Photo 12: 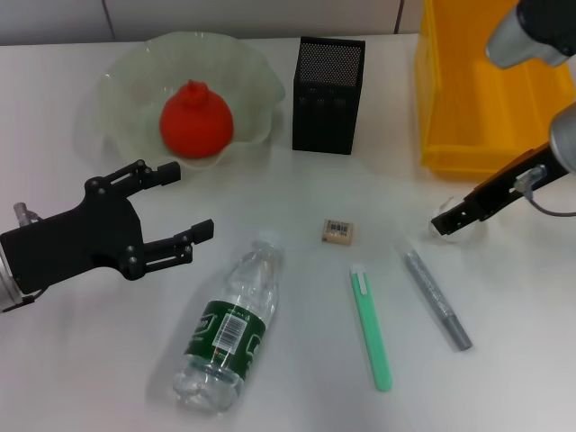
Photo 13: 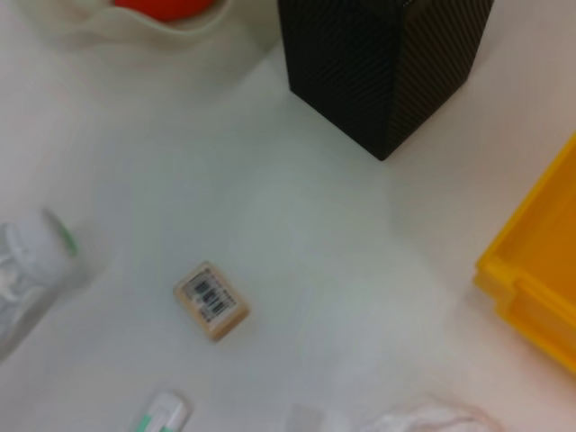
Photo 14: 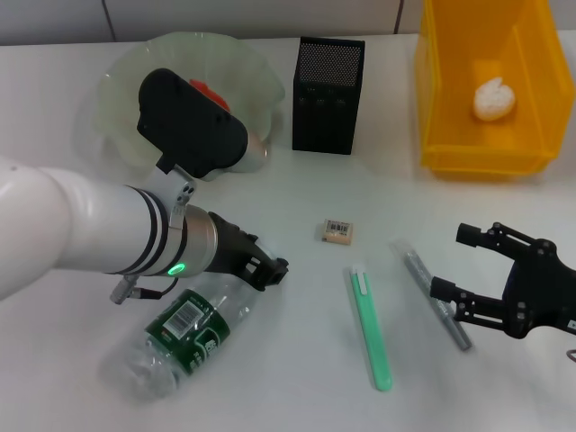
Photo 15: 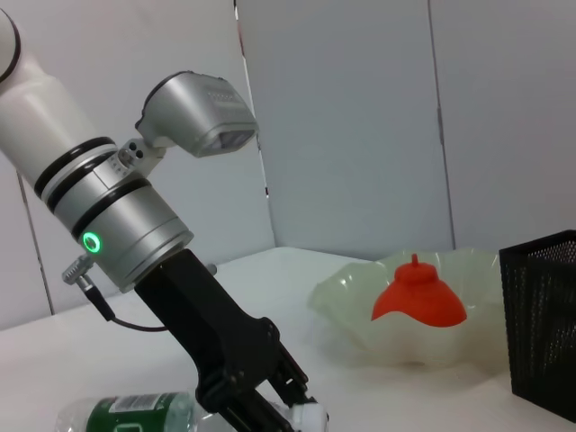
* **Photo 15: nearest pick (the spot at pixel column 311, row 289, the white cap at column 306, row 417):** The white cap at column 306, row 417
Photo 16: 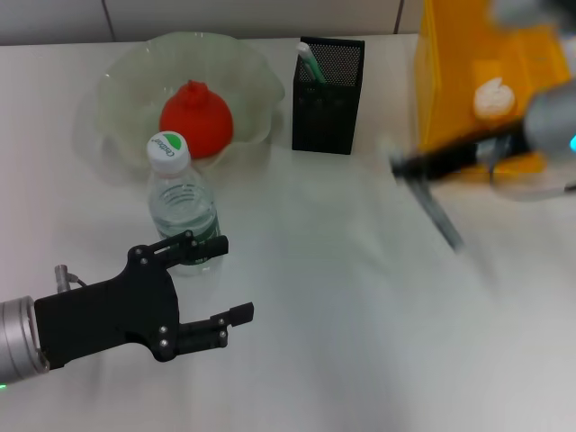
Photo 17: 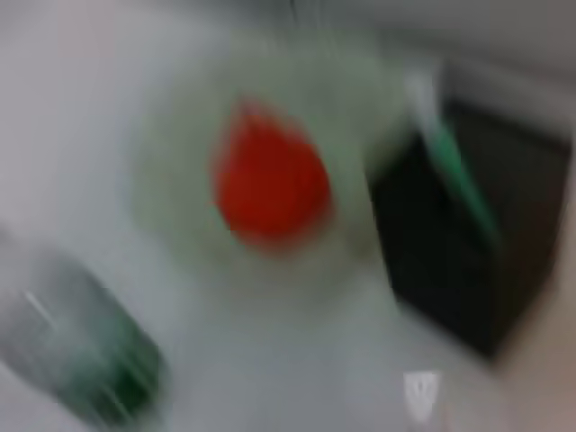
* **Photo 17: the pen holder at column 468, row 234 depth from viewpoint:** 26 cm
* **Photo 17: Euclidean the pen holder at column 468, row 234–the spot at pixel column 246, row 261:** 18 cm
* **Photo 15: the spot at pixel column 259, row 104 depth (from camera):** 99 cm
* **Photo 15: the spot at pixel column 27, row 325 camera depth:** 78 cm
